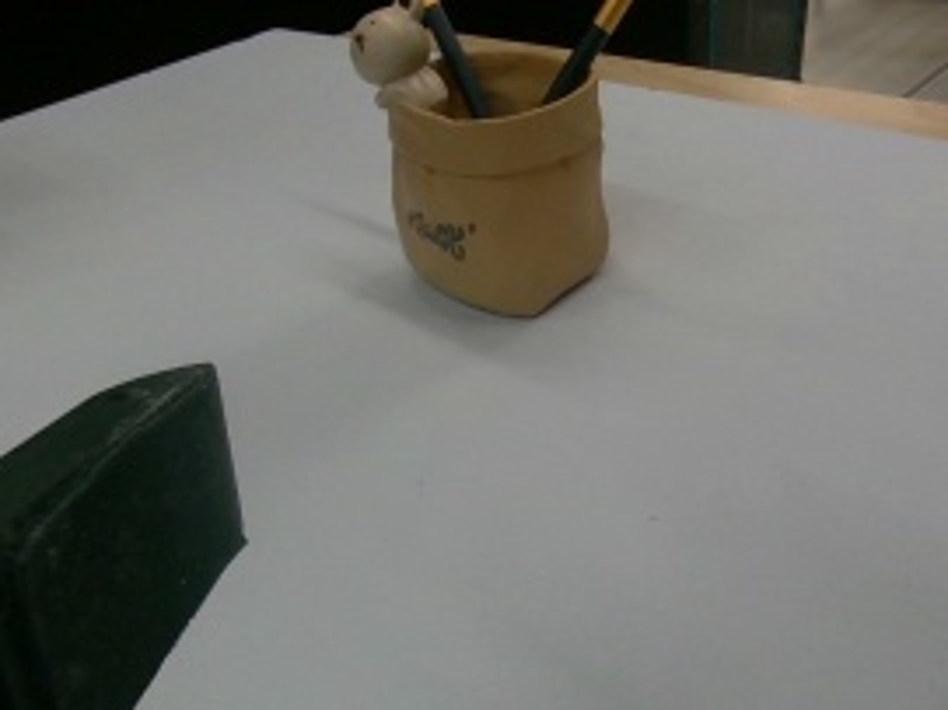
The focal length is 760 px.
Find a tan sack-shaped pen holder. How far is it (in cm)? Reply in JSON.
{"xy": [501, 211], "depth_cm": 25.8}
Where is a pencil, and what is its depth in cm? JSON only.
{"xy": [578, 64], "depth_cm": 26.7}
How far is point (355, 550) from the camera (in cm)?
21.1
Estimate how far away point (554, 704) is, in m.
0.17
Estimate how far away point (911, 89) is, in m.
2.17
